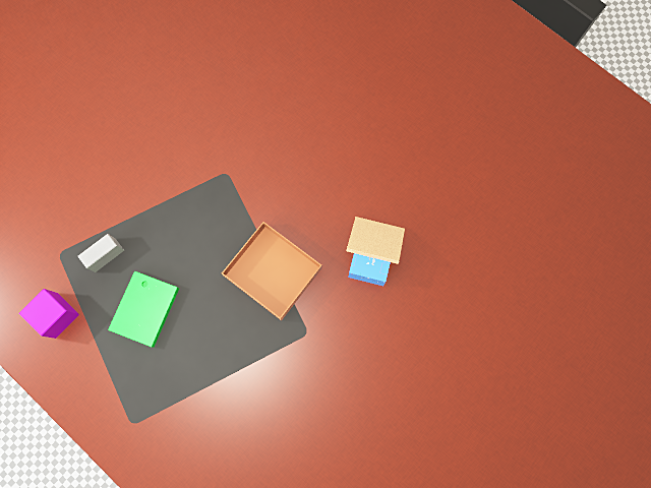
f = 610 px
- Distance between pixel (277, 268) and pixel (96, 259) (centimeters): 27.3 centimetres
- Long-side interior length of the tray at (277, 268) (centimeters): 11.1 centimetres
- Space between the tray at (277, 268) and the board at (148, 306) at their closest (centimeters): 7.1 centimetres
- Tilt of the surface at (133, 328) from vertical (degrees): 90°
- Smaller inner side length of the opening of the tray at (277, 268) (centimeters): 9.9 centimetres
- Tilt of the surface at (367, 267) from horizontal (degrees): 0°
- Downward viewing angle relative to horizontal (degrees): 77°
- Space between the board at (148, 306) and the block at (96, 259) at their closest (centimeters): 4.1 centimetres
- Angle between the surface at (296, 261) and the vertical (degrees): 90°
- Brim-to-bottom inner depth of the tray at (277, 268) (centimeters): 2.4 centimetres
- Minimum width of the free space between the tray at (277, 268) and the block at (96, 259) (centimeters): 16.3 centimetres
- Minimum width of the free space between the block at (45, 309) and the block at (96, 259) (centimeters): 6.1 centimetres
